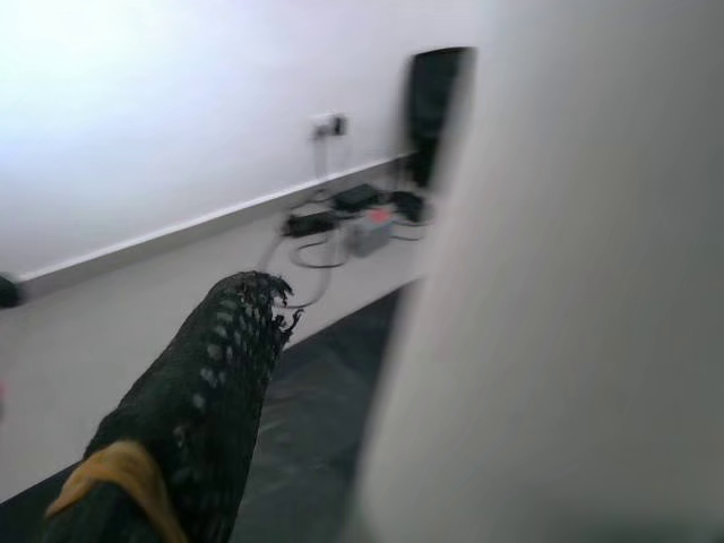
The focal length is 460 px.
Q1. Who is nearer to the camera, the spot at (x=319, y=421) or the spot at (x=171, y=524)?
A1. The spot at (x=171, y=524)

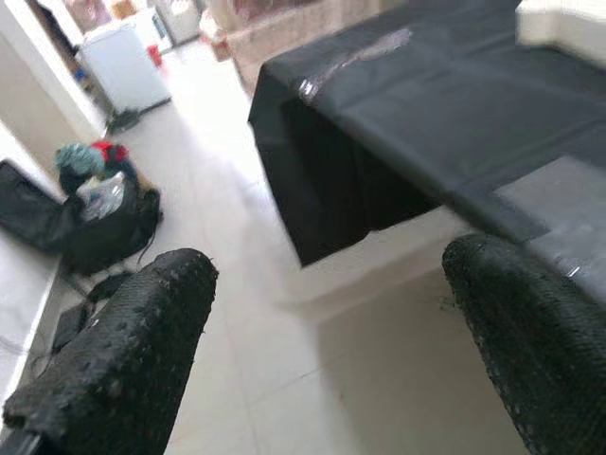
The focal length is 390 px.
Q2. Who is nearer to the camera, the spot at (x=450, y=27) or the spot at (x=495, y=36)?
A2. The spot at (x=495, y=36)

